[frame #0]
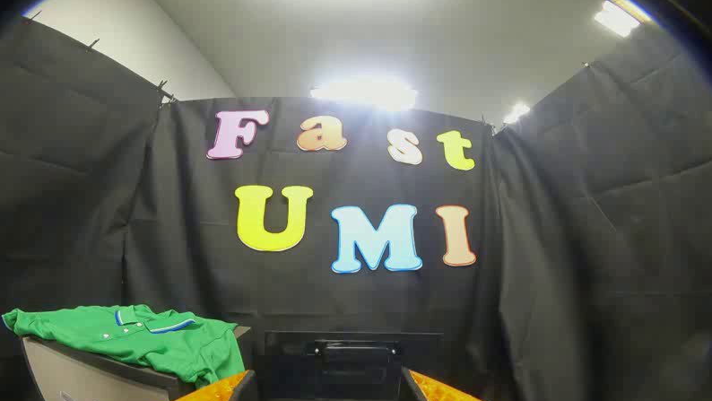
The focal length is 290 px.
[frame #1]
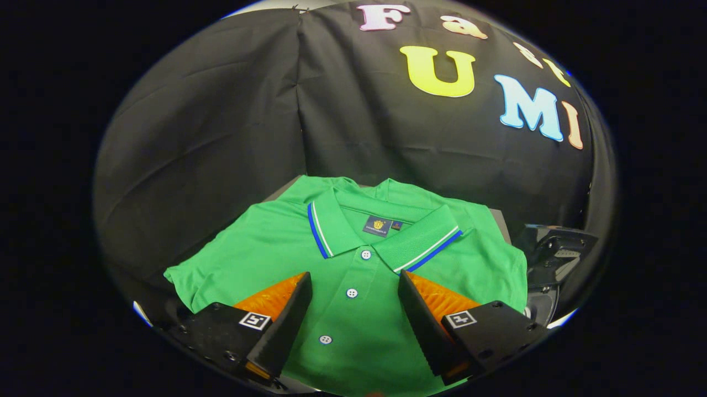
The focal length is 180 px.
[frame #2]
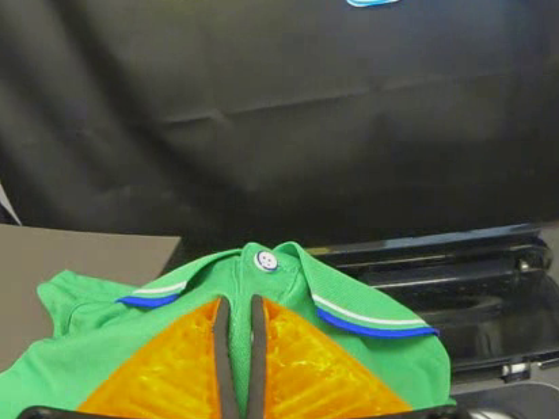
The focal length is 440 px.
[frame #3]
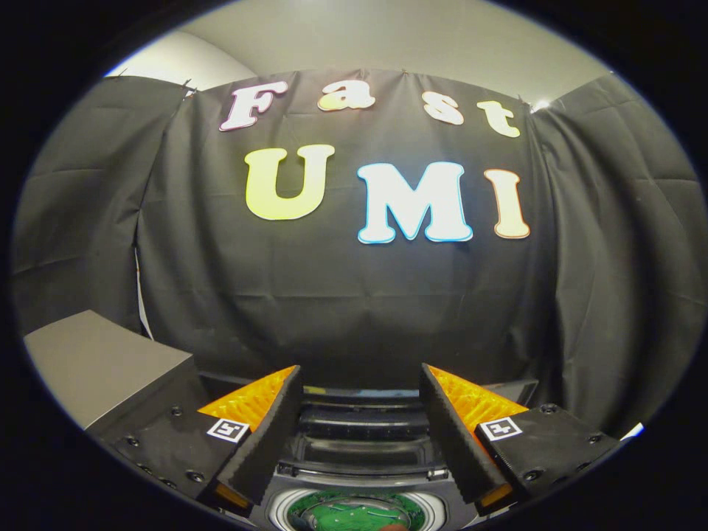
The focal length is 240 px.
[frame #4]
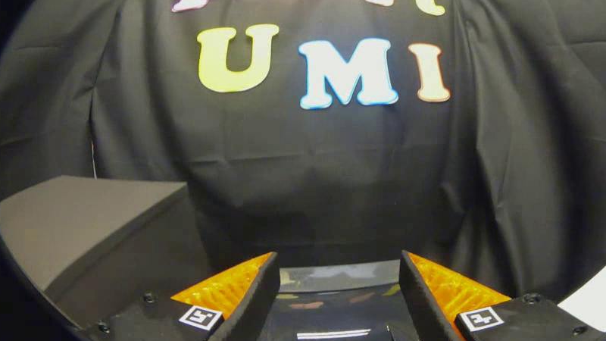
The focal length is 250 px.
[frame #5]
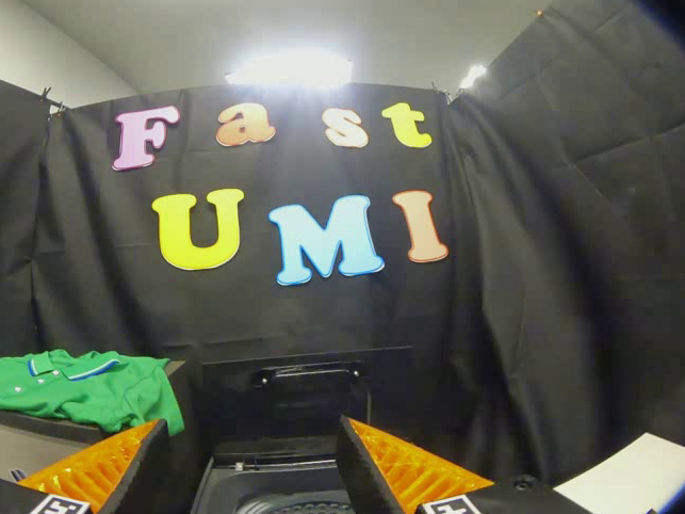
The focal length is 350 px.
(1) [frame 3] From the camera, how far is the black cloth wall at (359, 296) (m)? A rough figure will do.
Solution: roughly 0.75 m
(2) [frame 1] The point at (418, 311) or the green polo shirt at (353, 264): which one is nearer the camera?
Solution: the point at (418, 311)
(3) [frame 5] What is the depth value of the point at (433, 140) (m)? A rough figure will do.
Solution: roughly 1.39 m
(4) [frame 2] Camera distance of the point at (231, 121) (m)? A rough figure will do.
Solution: roughly 0.89 m
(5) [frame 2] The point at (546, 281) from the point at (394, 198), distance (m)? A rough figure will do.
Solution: roughly 0.61 m
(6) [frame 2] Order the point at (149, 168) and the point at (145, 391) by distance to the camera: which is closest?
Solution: the point at (145, 391)
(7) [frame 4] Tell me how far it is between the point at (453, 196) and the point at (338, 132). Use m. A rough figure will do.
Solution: roughly 0.60 m
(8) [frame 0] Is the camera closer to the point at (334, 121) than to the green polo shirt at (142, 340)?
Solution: nope
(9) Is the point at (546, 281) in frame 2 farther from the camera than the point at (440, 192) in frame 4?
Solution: nope
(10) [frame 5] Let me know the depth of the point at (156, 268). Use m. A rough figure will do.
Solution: roughly 1.06 m
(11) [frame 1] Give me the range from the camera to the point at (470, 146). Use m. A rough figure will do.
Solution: roughly 0.61 m
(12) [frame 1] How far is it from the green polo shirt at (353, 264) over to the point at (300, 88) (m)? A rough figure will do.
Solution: roughly 0.80 m
